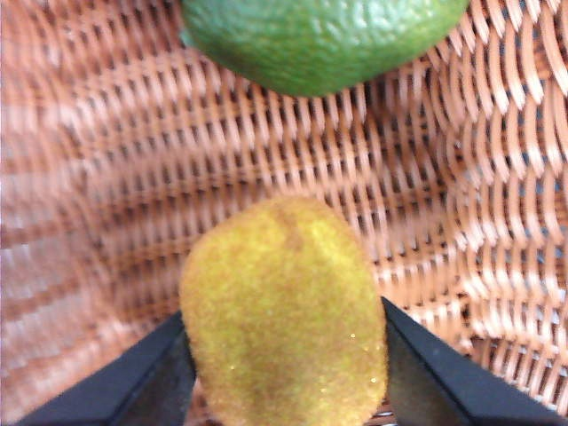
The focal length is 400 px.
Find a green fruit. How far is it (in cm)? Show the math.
Position in the image: (319, 40)
Edge pixels: (197, 48), (429, 48)
Span in pixels = 429 − 197 = 232 px
Actual span ≈ 6.6 cm
Distance = focal length × actual span ÷ span in pixels = 400 × 6.6 ÷ 232 = 11.4 cm
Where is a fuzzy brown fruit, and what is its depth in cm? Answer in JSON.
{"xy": [284, 311], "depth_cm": 9.8}
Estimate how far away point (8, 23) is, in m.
0.13
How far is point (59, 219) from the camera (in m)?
0.14
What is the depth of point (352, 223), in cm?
15.0
